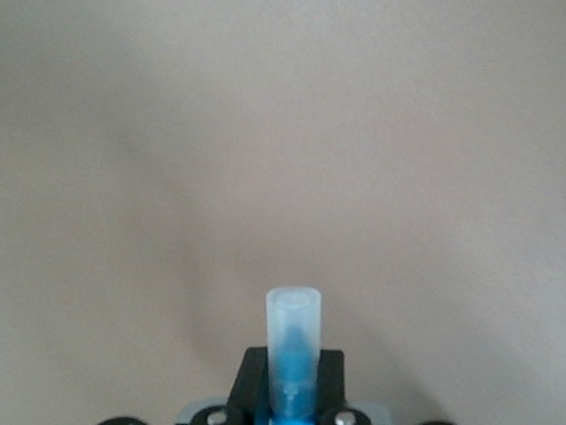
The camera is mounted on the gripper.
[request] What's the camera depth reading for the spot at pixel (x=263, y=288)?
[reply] ~30.4 cm.
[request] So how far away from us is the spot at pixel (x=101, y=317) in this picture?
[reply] ~31.9 cm.
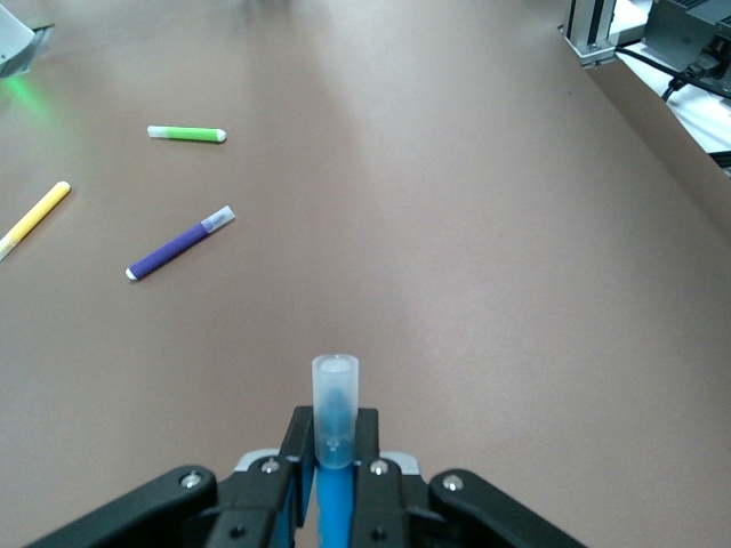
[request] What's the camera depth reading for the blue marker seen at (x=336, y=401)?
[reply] ~14.9 cm.
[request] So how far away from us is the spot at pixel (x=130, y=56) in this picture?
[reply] ~79.7 cm.
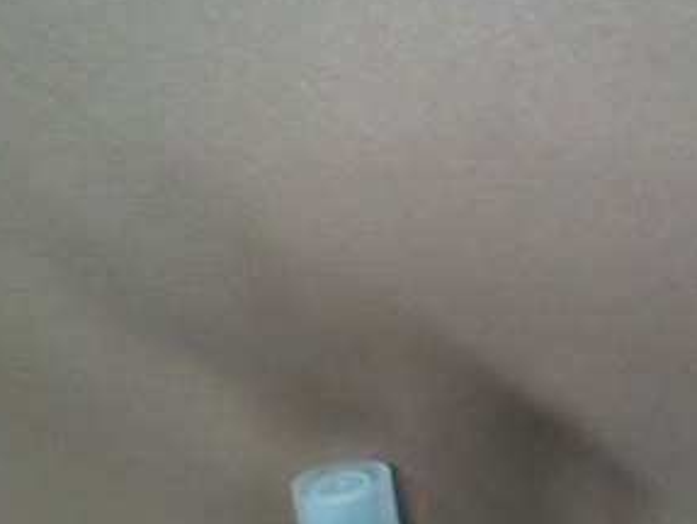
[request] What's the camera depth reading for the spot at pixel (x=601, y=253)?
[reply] ~13.8 cm.
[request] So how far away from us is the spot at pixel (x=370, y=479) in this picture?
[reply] ~14.9 cm.
